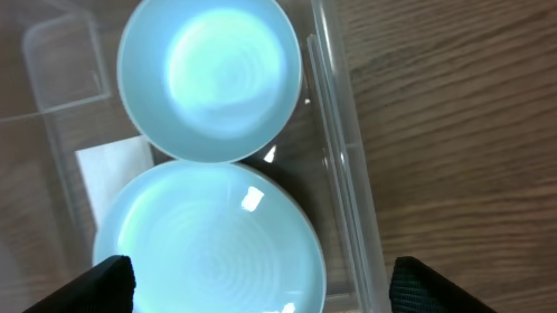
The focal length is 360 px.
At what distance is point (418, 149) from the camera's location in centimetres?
28.6

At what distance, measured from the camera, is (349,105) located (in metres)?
0.157

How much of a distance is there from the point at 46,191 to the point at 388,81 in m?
0.324

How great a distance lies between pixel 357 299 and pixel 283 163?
129 mm

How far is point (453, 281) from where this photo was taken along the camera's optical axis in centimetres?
29.9

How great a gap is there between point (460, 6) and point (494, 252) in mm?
188

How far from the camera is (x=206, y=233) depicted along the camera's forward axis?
297 millimetres

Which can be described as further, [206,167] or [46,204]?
[46,204]

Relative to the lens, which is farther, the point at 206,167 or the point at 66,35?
the point at 66,35

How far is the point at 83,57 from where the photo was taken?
1.003 feet

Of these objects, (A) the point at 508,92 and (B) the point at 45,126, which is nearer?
(A) the point at 508,92

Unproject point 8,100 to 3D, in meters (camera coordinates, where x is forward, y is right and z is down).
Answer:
(0.324, -0.256, -0.053)

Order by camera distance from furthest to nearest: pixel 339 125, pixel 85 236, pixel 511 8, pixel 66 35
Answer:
pixel 85 236 > pixel 66 35 > pixel 511 8 > pixel 339 125

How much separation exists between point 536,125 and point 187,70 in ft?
0.853

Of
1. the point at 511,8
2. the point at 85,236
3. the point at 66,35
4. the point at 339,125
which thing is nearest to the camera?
the point at 339,125

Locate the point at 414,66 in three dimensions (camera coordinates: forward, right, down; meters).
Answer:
(0.277, 0.102, -0.068)

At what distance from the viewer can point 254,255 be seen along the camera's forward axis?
29.4 centimetres

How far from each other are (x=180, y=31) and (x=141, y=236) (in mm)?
174

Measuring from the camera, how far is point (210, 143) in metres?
0.256

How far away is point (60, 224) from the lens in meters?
0.337

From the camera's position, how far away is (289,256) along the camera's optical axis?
0.288m

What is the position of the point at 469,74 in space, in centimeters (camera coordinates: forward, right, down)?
(27.3, 14.0, -6.1)

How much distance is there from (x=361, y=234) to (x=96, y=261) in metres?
0.248
